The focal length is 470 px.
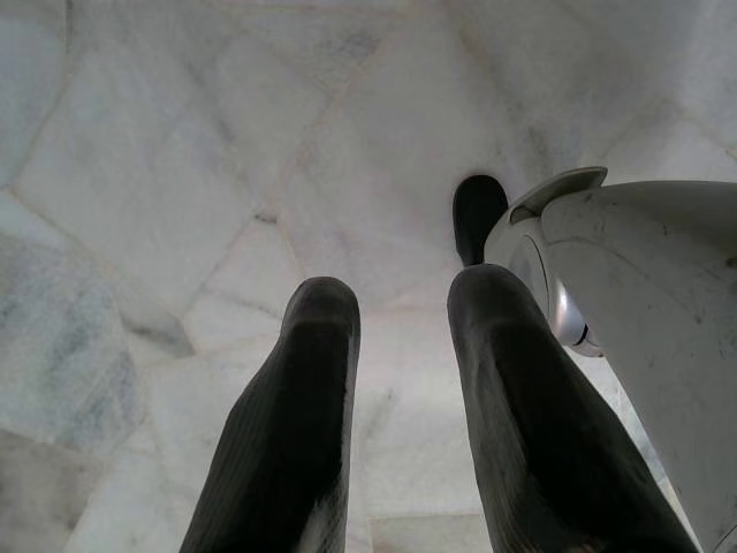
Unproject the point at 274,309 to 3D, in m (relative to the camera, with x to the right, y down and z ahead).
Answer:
(-0.134, 0.047, 0.644)

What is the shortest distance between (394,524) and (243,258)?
0.448m

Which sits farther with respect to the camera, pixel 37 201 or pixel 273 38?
pixel 37 201

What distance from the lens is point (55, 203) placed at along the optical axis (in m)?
0.650

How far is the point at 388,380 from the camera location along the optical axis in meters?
0.645

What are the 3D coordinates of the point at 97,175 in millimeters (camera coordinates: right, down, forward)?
(-378, -138, 635)

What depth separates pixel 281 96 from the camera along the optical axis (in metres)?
0.586

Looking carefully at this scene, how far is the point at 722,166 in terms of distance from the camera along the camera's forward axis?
1.825 feet

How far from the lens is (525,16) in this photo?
0.551 m

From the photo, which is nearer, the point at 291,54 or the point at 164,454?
the point at 291,54

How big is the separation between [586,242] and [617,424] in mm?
144

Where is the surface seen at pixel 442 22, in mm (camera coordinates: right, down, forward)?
(88, -309, 561)

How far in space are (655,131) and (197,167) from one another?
0.583 metres

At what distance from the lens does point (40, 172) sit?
64.3 centimetres

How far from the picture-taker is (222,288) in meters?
0.647

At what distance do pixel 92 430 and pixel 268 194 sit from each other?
1.533 ft

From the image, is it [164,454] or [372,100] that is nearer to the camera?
[372,100]

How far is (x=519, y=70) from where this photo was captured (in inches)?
22.03

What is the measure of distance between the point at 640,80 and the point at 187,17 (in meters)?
0.572

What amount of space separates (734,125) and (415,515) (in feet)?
2.173

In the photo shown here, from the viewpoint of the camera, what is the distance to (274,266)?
2.075 feet
